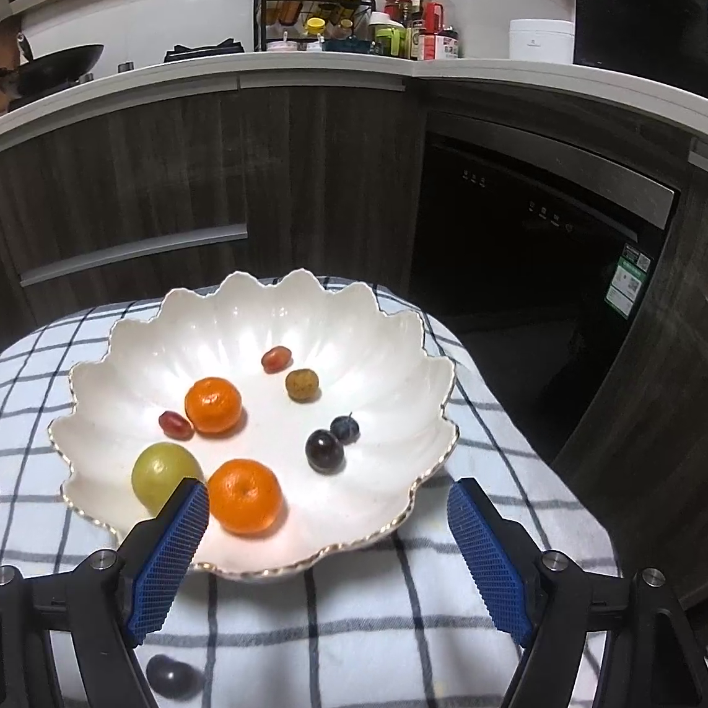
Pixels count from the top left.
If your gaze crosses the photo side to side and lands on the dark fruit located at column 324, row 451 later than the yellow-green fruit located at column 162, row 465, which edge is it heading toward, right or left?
right
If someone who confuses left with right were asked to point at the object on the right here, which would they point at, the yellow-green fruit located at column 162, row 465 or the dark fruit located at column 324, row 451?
the yellow-green fruit
